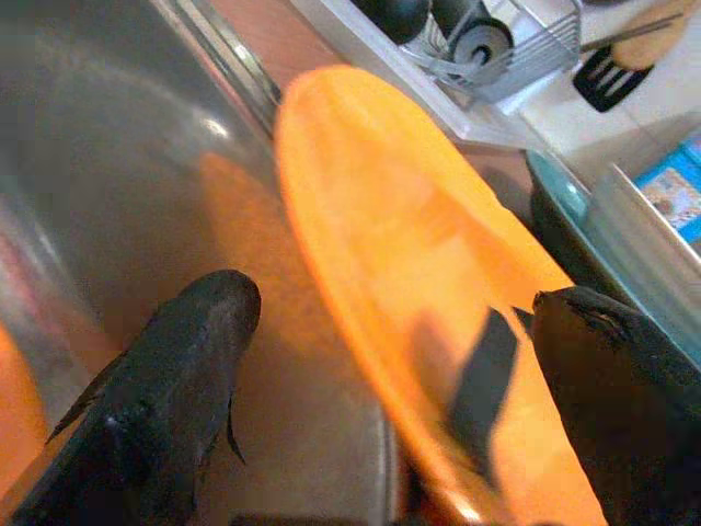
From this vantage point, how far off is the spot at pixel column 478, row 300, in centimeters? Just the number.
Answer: 18.3
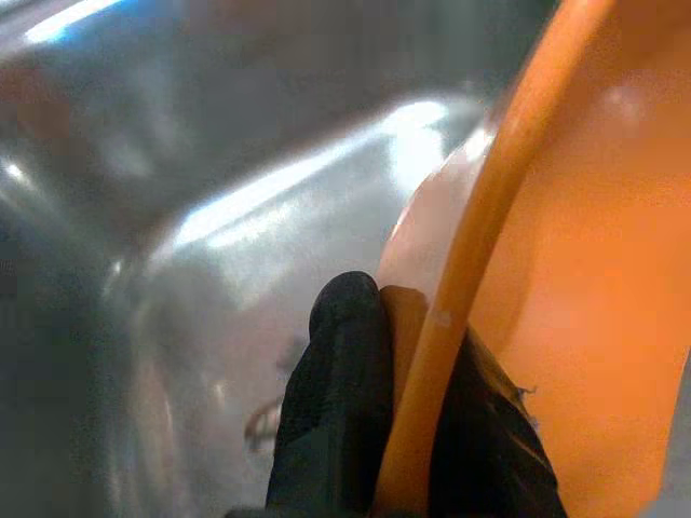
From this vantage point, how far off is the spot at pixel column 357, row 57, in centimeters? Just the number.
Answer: 28.1
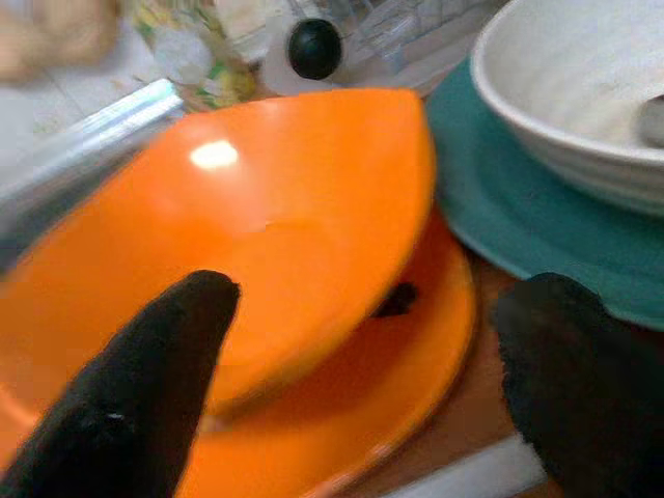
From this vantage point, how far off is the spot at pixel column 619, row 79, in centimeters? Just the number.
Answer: 18.4
